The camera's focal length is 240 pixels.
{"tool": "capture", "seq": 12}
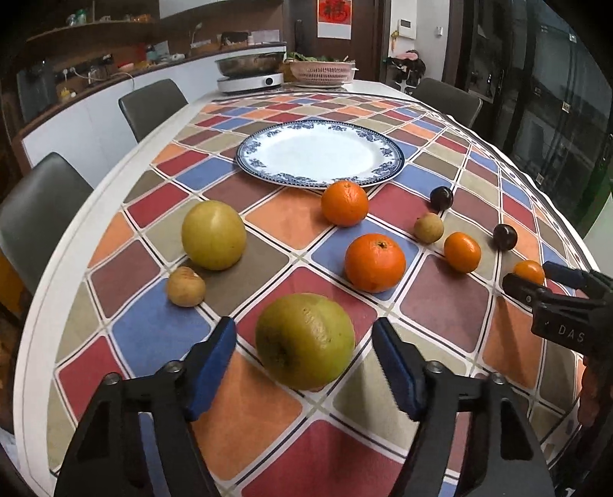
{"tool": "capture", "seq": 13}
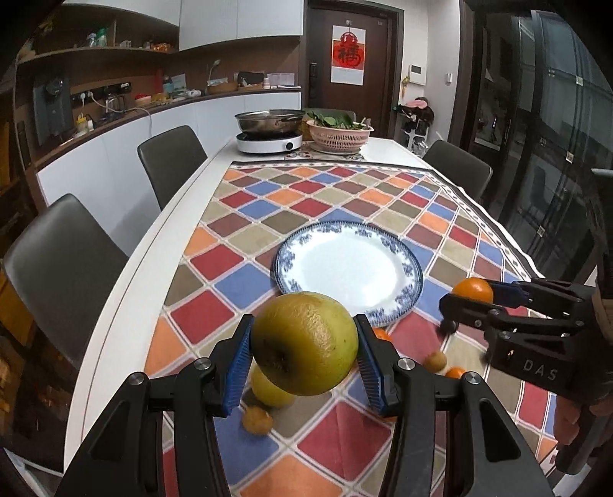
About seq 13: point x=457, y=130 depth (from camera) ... 141.7 cm.
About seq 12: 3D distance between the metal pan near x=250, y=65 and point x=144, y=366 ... 84.1 cm.
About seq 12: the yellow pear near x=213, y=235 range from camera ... 14.3 cm.
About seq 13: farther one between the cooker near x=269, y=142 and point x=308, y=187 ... The cooker near x=269, y=142.
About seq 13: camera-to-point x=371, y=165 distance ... 71.0 cm.
